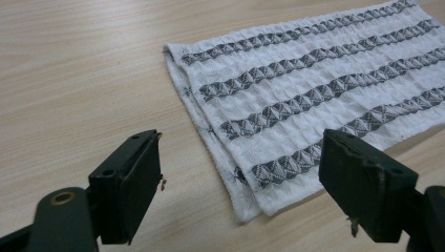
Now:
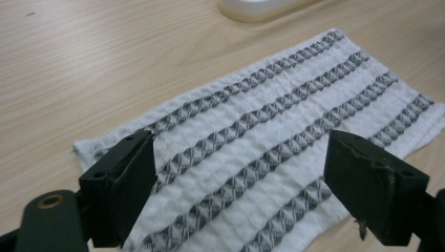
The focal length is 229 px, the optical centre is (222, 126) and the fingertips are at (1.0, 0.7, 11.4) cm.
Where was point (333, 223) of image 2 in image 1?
[395, 142]
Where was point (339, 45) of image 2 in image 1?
[409, 11]
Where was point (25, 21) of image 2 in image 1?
out of view
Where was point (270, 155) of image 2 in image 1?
[337, 83]
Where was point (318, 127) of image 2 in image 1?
[382, 73]
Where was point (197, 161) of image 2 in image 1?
[270, 76]
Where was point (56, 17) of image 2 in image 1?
out of view
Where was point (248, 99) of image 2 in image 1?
[317, 40]
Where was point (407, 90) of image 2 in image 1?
out of view
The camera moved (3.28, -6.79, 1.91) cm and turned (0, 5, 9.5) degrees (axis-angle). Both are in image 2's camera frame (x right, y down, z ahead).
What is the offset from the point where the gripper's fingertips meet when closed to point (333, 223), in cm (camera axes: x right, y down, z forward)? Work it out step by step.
In image 1: (395, 142)
Lens distortion: small
Without the rotation = (395, 142) rotated by (0, -5, -9.5) degrees = (366, 116)
Disparity in y = 116 - 223 = -107 px
Pixels from centre = 116 - 126 = -10 px
Depth = (focal length · move down - pixels from centre · move ahead) / disparity = (229 · (-6.79) - (-10) · 1.91) / (-107) = (-1554.91 - (-19.1)) / (-107) = -1535.81 / (-107) = 14.4 cm
Right of the camera = (x - centre x) · depth / focal length = (333 - 222) · 14.4 / 229 = 7.0 cm
Down from the camera = (y - centre y) · depth / focal length = (223 - 126) · 14.4 / 229 = 6.1 cm
From the fingertips = (right, down, depth) - fingertips = (7.0, 6.1, 14.4) - (1.0, 0.7, 11.4) = (6.0, 5.4, 3.0) cm
Would the fingertips close on that exact spot? no
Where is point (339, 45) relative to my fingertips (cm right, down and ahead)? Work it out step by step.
In image 1: (409, 11)
Lens distortion: small
Without the rotation = (409, 11) rotated by (0, -5, -9.5) degrees = (358, -8)
Disparity in y = -8 - 45 = -53 px
Pixels from centre = -8 - 126 = -134 px
Depth = (focal length · move down - pixels from centre · move ahead) / disparity = (229 · (-6.79) - (-134) · 1.91) / (-53) = (-1554.91 - (-255.94)) / (-53) = -1298.97 / (-53) = 24.5 cm
Right of the camera ≈ 12.7 cm
Down from the camera ≈ -8.8 cm
From the fingertips = (right, down, depth) - fingertips = (12.7, -8.8, 24.5) - (1.0, 0.7, 11.4) = (11.7, -9.5, 13.1) cm
Would the fingertips close on that exact spot? no
